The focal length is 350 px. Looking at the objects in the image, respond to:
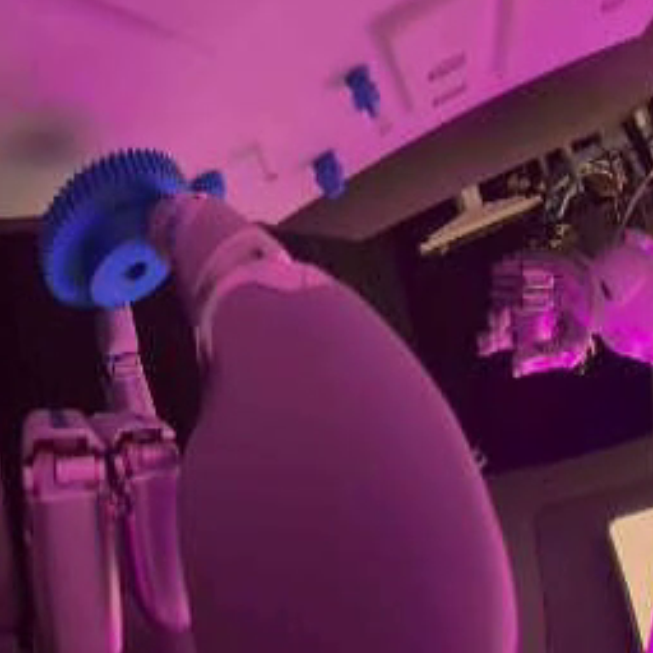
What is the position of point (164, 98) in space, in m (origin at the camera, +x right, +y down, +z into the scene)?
(-0.060, -0.078, 0.120)

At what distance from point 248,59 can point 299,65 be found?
0.03 m

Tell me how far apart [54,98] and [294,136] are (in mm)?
146

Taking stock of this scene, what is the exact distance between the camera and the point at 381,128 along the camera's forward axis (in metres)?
0.21

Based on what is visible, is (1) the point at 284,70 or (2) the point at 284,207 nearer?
(1) the point at 284,70

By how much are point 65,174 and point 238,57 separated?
8.9 cm

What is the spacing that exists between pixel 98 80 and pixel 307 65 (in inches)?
3.65

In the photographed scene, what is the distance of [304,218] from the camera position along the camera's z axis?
15.90 inches

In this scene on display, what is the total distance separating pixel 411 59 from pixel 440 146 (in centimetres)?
20.0

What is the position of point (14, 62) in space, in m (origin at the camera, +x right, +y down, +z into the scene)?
(-0.083, -0.069, 0.061)

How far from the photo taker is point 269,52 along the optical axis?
0.13 metres

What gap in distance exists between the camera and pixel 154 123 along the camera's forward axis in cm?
12.9

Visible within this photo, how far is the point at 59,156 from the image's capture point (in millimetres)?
108

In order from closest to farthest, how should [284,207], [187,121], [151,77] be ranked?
[151,77]
[187,121]
[284,207]

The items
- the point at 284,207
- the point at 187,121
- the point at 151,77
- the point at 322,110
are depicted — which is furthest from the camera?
the point at 284,207

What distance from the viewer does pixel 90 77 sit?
8.7cm

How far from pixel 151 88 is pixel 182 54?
0.056 ft

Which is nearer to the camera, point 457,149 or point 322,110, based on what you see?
point 322,110

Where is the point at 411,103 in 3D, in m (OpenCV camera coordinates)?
(0.062, -0.115, 0.214)

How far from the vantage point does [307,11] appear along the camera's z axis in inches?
4.49

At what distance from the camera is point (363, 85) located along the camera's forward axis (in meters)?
0.17

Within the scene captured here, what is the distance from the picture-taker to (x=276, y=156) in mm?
223

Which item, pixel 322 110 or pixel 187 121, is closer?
pixel 187 121
